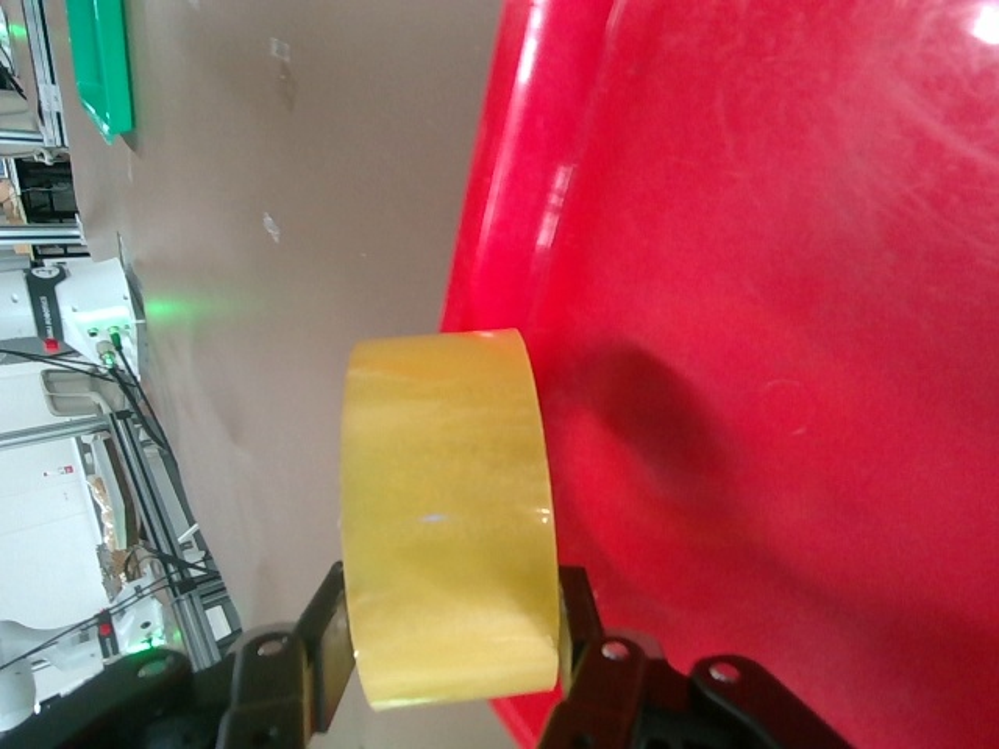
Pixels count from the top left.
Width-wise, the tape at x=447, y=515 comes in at 4.6 centimeters.
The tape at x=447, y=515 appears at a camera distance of 12.9 centimeters.
